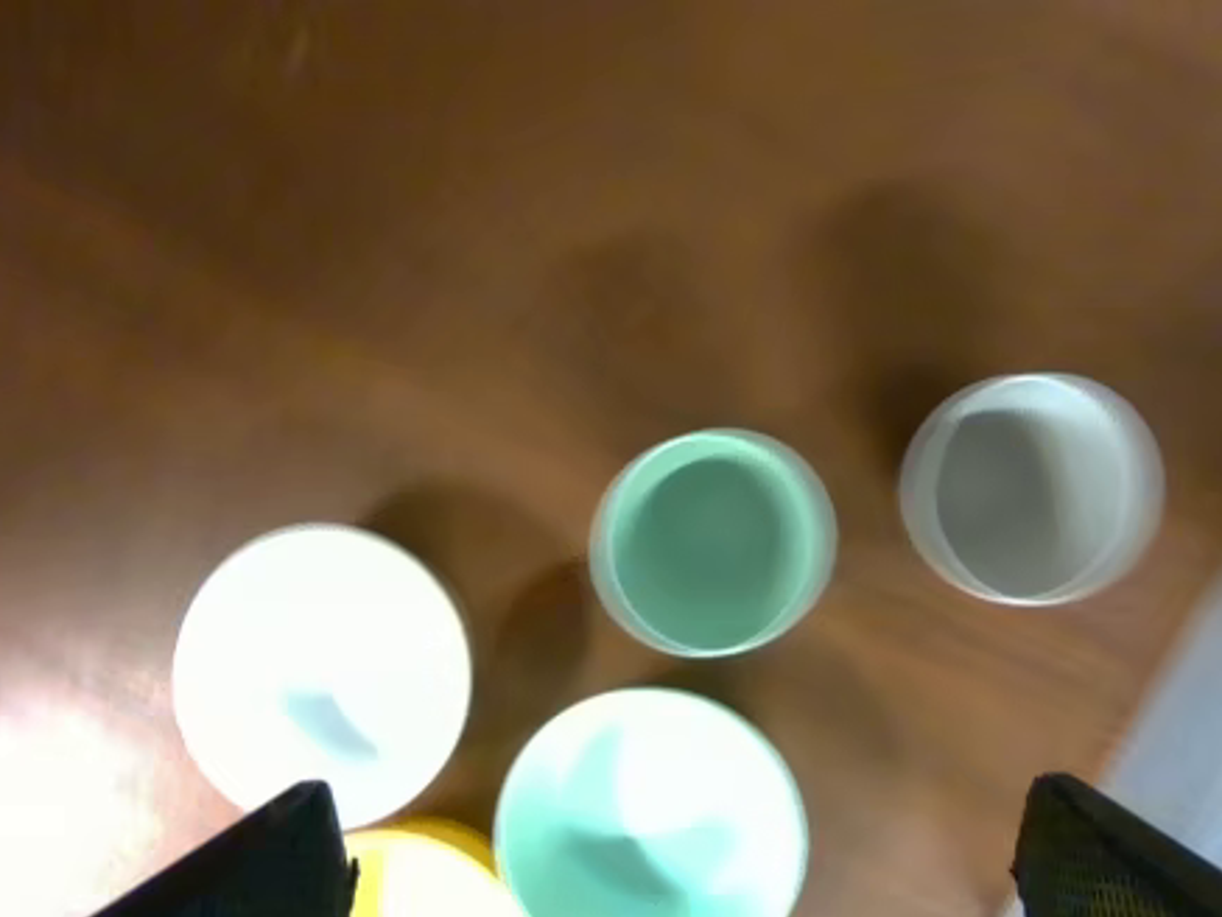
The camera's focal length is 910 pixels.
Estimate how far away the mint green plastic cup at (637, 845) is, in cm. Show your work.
True span ≈ 12.0 cm
Edges: (520, 904), (788, 770)
Span in the image = √((788 - 520)² + (904 - 770)²) = 300 px
Distance = focal length × true span / span in the image = 910 × 12.0 / 300 = 36.4 cm
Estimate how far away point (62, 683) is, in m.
0.412
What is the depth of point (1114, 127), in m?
0.379
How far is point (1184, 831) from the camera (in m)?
0.385
